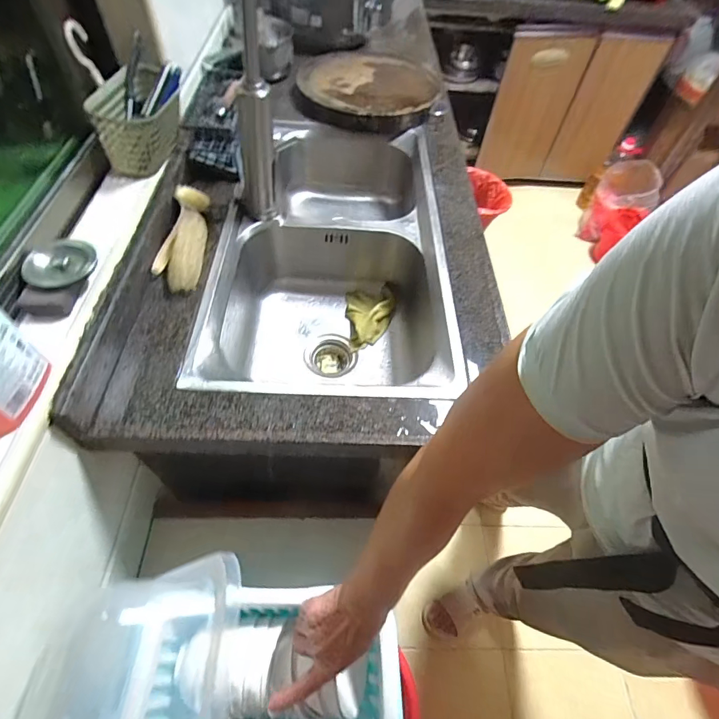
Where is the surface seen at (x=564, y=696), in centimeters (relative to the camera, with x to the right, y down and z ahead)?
(50.2, 82.5, 101.7)

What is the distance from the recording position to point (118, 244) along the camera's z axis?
0.62 meters

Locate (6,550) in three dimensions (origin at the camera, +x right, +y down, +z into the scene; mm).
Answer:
(-399, 215, 469)

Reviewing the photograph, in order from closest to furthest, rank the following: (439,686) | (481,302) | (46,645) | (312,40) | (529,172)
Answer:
(46,645)
(481,302)
(439,686)
(312,40)
(529,172)

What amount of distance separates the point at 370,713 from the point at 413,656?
580 millimetres

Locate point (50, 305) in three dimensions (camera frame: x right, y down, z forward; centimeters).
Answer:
(-36.8, -6.4, 49.5)

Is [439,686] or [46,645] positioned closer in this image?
[46,645]

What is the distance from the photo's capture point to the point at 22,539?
1.587ft

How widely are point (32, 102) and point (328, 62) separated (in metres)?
0.67

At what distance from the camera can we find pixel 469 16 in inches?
66.33

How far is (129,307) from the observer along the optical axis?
0.57 meters

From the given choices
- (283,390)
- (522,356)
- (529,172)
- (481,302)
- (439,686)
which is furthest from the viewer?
(529,172)

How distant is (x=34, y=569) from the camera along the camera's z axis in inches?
19.00

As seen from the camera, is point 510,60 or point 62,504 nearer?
point 62,504

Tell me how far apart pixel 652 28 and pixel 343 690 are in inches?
97.16

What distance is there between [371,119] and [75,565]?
3.203 ft

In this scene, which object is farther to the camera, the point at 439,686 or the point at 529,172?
the point at 529,172

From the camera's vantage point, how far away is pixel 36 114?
0.70 m

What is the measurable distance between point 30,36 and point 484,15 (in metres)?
1.63

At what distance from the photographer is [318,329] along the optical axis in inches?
34.21

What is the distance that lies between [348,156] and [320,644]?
3.141ft

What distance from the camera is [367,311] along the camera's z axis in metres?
0.89

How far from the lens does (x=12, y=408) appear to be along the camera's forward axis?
16.39 inches
